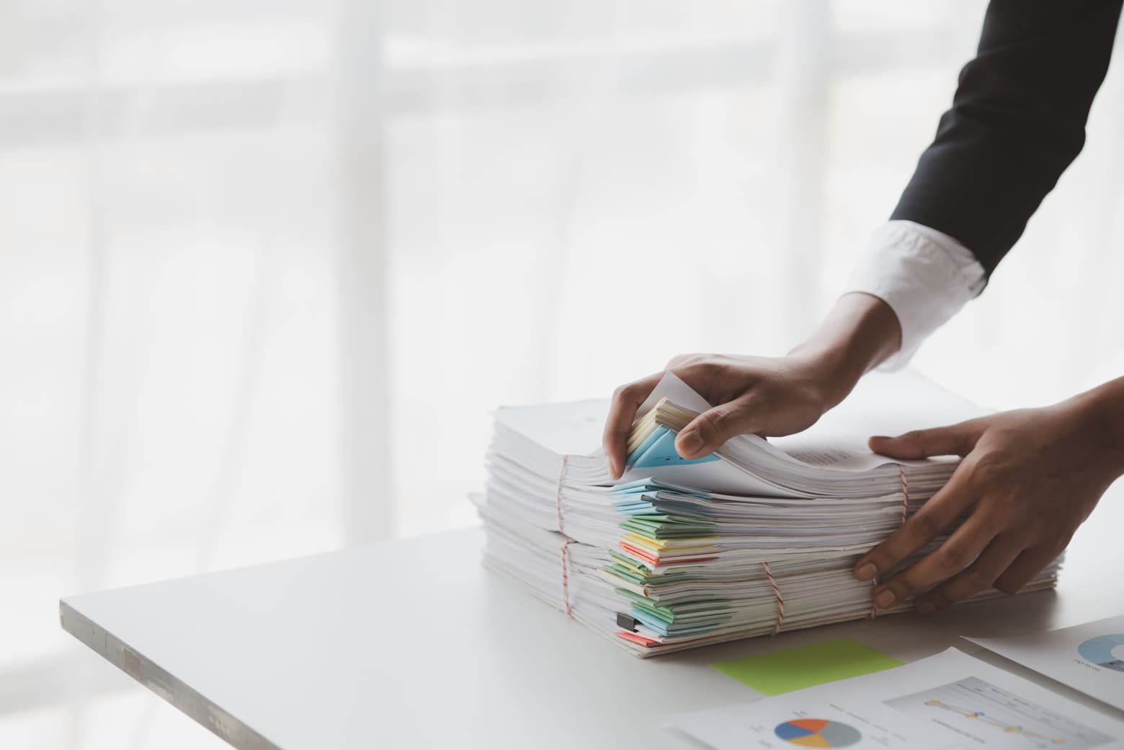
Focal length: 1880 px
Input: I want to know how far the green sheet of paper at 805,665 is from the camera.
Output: 0.998 metres
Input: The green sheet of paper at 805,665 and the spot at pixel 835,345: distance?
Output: 0.239 metres
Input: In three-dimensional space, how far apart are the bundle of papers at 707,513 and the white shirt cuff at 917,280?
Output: 0.293 metres
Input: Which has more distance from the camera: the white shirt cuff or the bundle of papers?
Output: the white shirt cuff
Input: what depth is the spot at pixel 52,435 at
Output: 1.624 metres
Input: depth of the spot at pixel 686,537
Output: 0.990 metres
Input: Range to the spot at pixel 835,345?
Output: 1.160 metres
